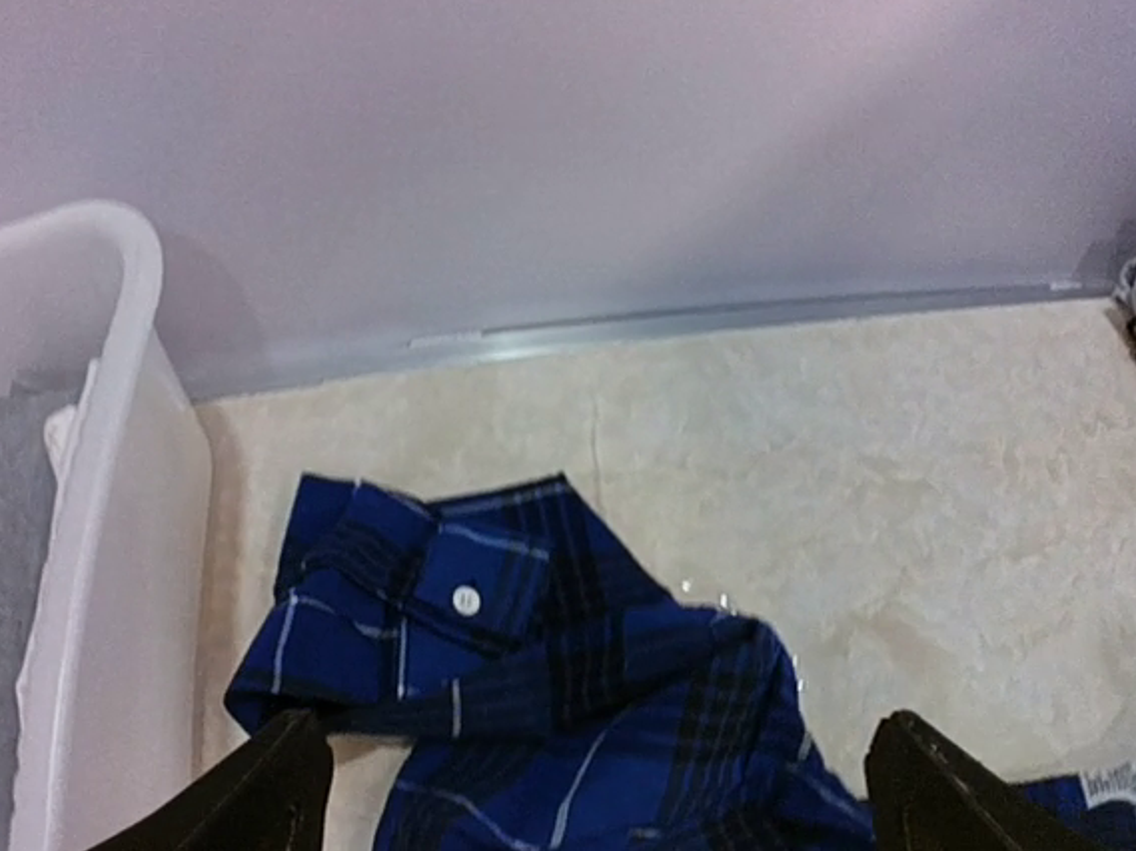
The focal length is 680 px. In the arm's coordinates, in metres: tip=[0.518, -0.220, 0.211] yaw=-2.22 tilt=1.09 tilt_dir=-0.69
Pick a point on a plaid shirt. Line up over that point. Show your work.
Plaid shirt: pixel (615, 748)
Going straight down, the gripper lands at: (566, 816)
Gap right in the image: about 0.017 m
Gap up in the image: about 0.025 m
Image right, in the arm's axes = (cos(yaw), sin(yaw)) = (cos(-2.22), sin(-2.22)) = (-0.605, -0.797)
Image up, in the arm's axes = (-sin(yaw), cos(yaw)) = (0.797, -0.605)
Move = gap right * image right + gap up * image up = 0.017 * (-0.605, -0.797) + 0.025 * (0.797, -0.605) = (0.010, -0.029) m
New position = tip + move = (0.518, -0.220) + (0.010, -0.029) = (0.528, -0.249) m
Distance to move = sqrt(0.010^2 + (-0.029)^2) = 0.031 m
Already lined up (within 0.02 m)? 0.031 >= 0.02, so no
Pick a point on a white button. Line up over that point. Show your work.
White button: pixel (466, 600)
Going straight down, the gripper lands at: (566, 816)
Gap right in the image: about -0.045 m
Gap up in the image: about 0.094 m
Image right, in the arm's axes = (cos(yaw), sin(yaw)) = (cos(-2.22), sin(-2.22)) = (-0.605, -0.797)
Image up, in the arm's axes = (-sin(yaw), cos(yaw)) = (0.797, -0.605)
Move = gap right * image right + gap up * image up = -0.045 * (-0.605, -0.797) + 0.094 * (0.797, -0.605) = (0.102, -0.021) m
New position = tip + move = (0.518, -0.220) + (0.102, -0.021) = (0.620, -0.241) m
Distance to move = sqrt(0.102^2 + (-0.021)^2) = 0.104 m
Already lined up (within 0.02 m)? 0.104 >= 0.02, so no
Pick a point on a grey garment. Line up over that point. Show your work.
Grey garment: pixel (8, 480)
Going straight down, the gripper lands at: (566, 816)
Gap right in the image: about -0.279 m
Gap up in the image: about 0.107 m
Image right, in the arm's axes = (cos(yaw), sin(yaw)) = (cos(-2.22), sin(-2.22)) = (-0.605, -0.797)
Image up, in the arm's axes = (-sin(yaw), cos(yaw)) = (0.797, -0.605)
Move = gap right * image right + gap up * image up = -0.279 * (-0.605, -0.797) + 0.107 * (0.797, -0.605) = (0.254, 0.158) m
New position = tip + move = (0.518, -0.220) + (0.254, 0.158) = (0.772, -0.062) m
Distance to move = sqrt(0.254^2 + 0.158^2) = 0.299 m
Already lined up (within 0.02 m)? 0.299 >= 0.02, so no
